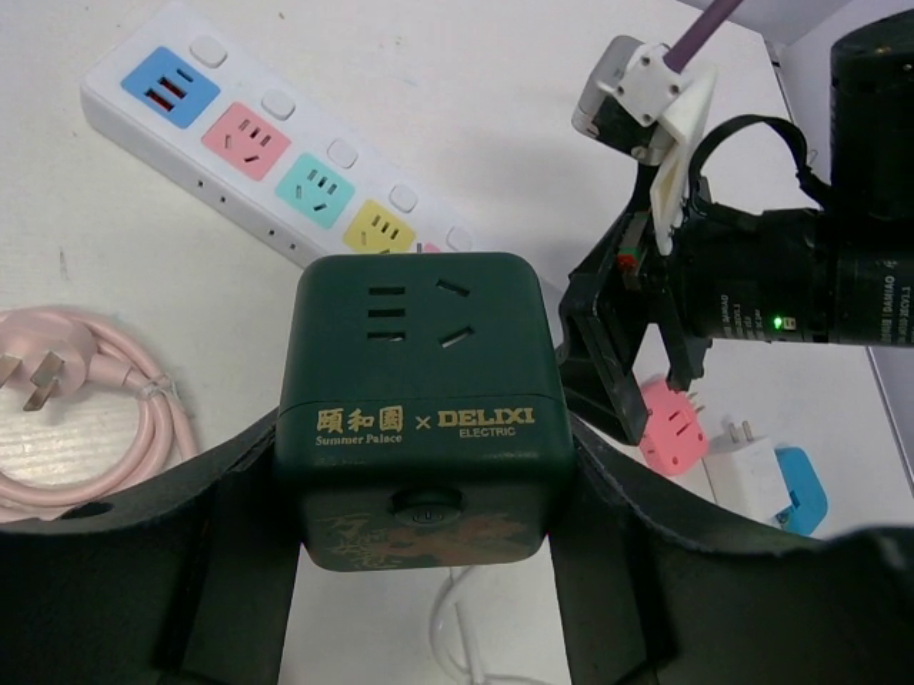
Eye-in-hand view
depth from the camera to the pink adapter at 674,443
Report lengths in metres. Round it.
Depth: 0.41 metres.
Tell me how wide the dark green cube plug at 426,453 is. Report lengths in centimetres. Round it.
roughly 5 centimetres
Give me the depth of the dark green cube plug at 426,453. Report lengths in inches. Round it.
Somewhere near 4 inches.
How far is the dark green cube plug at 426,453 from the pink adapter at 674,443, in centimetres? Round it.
Looks like 36 centimetres.
